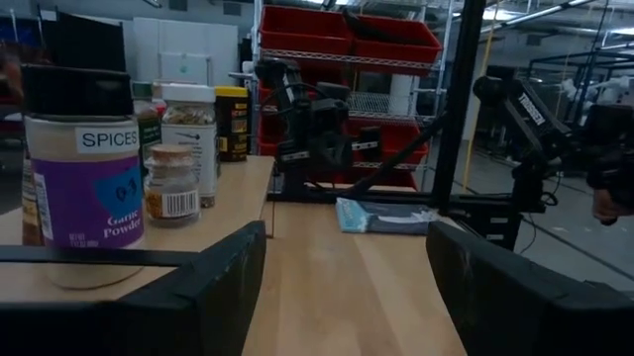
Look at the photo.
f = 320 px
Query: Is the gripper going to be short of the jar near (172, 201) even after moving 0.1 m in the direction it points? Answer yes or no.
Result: yes
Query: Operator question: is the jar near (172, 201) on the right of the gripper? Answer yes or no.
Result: no
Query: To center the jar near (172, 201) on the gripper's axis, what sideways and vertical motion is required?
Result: 0.121 m left, then 0.041 m down
